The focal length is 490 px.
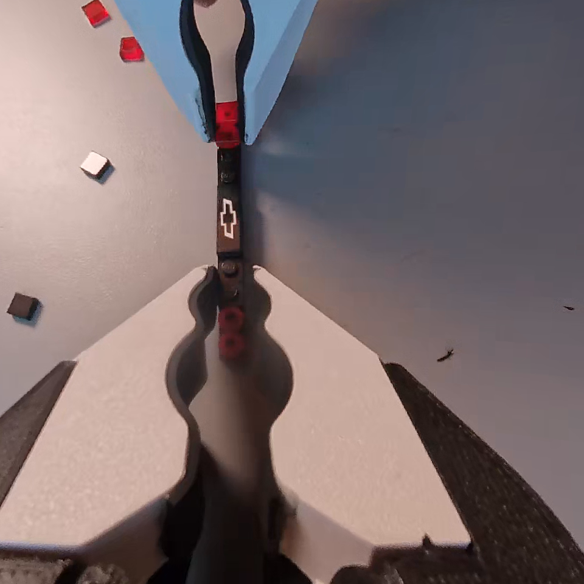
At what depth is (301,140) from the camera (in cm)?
17.5

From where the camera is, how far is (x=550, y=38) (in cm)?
18.6

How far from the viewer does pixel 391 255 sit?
0.160 meters

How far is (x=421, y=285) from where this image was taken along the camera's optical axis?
156 millimetres

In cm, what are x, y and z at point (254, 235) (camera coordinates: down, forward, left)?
(-1.8, 16.3, 1.4)

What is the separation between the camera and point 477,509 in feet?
0.233

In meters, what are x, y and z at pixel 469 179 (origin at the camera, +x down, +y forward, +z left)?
(-0.035, 0.169, -0.055)

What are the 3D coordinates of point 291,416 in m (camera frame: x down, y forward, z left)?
(0.022, 0.083, 0.001)

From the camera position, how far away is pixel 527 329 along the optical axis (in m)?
0.151

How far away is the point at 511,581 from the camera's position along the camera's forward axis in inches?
2.46

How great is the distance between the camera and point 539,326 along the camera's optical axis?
0.152 metres

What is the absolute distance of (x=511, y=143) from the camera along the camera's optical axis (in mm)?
173
